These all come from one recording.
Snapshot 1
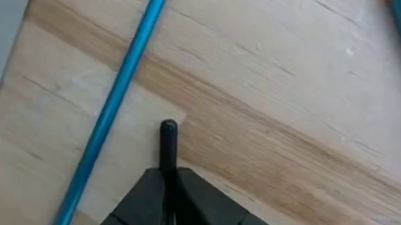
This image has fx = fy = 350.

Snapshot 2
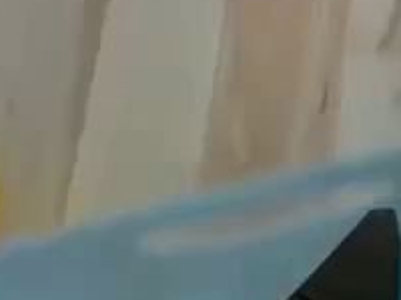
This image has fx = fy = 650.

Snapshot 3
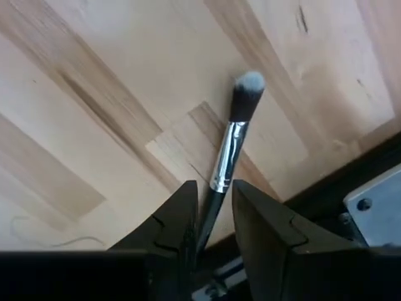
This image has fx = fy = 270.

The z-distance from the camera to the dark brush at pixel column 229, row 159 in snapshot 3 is 15.8 cm.
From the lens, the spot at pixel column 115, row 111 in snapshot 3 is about 14.4 cm away.
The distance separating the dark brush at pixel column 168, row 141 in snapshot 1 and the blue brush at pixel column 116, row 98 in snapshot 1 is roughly 2.0 cm.
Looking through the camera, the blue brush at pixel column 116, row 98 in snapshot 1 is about 10.6 cm away.
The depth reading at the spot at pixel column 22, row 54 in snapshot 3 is 12.6 cm.
